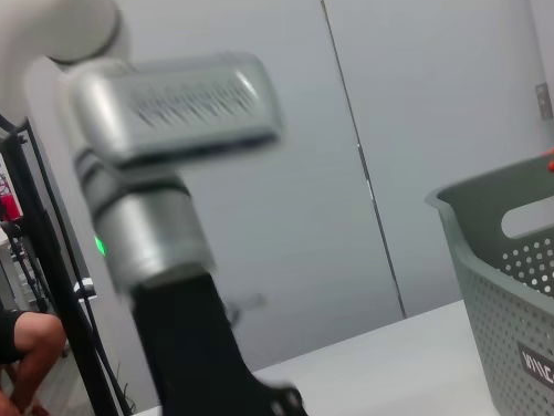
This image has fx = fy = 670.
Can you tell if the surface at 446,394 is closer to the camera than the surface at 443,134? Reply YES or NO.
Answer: YES
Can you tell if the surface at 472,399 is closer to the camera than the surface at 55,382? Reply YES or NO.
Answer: YES
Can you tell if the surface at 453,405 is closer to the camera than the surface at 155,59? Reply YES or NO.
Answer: YES
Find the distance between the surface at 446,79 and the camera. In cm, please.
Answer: Maybe 85.2 cm.
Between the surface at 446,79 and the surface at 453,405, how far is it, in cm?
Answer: It's about 42.9 cm.
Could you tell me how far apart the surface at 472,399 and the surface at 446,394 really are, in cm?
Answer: Just about 2.8 cm.
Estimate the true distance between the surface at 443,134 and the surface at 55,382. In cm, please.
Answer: That's roughly 265.8 cm.
